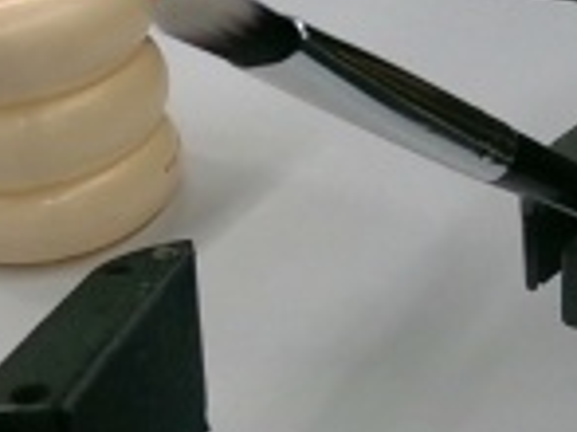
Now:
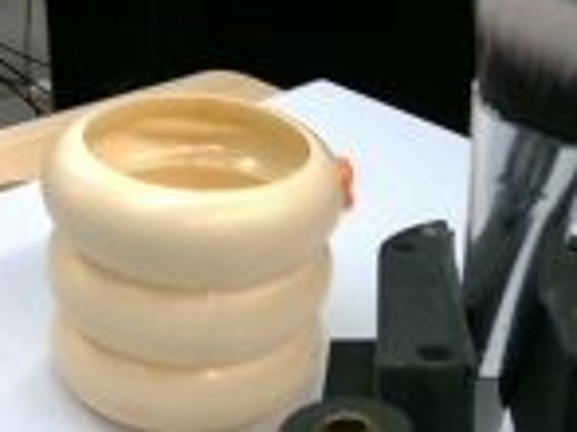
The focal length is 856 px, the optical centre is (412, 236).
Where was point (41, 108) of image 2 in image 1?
hidden
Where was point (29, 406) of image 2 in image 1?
out of view
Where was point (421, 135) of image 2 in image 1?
out of view
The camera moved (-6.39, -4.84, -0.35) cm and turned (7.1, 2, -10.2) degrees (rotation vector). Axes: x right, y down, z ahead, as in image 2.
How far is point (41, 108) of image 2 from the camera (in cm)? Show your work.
Match in image 1: hidden, so can't triangulate
Depth by eye ≈ 188.2 cm
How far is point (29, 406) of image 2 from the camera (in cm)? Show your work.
Match in image 1: out of view, so can't triangulate
Depth by eye ≈ 30.8 cm
